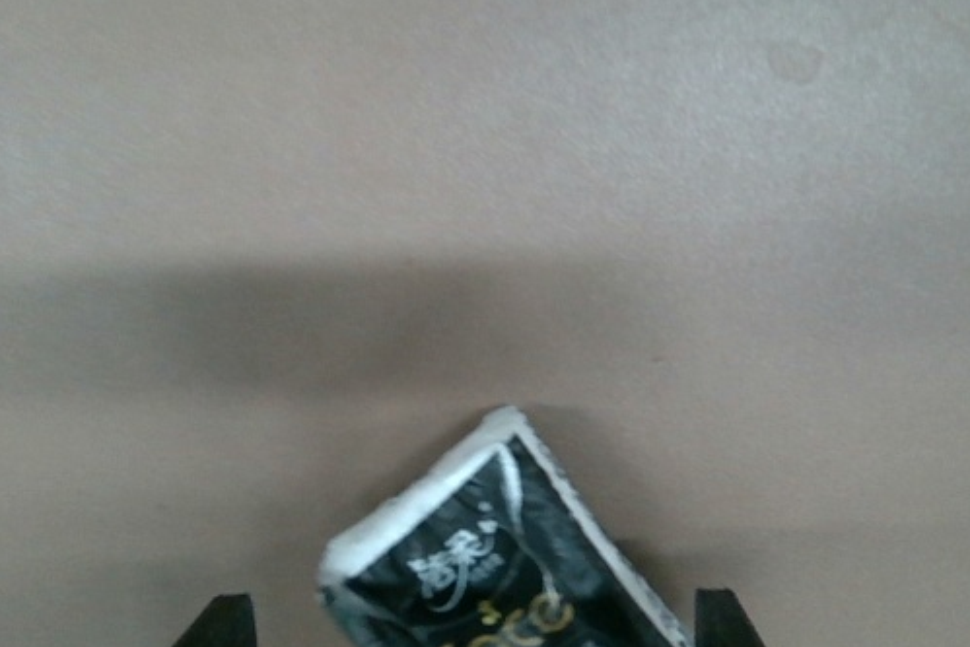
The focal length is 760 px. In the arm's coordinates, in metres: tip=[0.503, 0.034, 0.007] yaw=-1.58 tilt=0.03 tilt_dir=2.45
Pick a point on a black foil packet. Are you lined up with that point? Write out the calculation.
Black foil packet: at (485, 591)
Where the gripper would land: (476, 607)
Gap right in the image ≈ 0.002 m
Gap up in the image ≈ 0.005 m
Image right, in the arm's axes = (cos(yaw), sin(yaw)) = (cos(-1.58), sin(-1.58)) = (-0.009, -1.000)
Image up, in the arm's axes = (-sin(yaw), cos(yaw)) = (1.000, -0.009)
Move = gap right * image right + gap up * image up = 0.002 * (-0.009, -1.000) + 0.005 * (1.000, -0.009) = (0.005, -0.002) m
Goal = tip + move = (0.503, 0.034) + (0.005, -0.002) = (0.508, 0.032) m
Length of the move = sqrt(0.005^2 + (-0.002)^2) = 0.005 m
Lined up (within 0.02 m)? 0.005 < 0.02, so yes
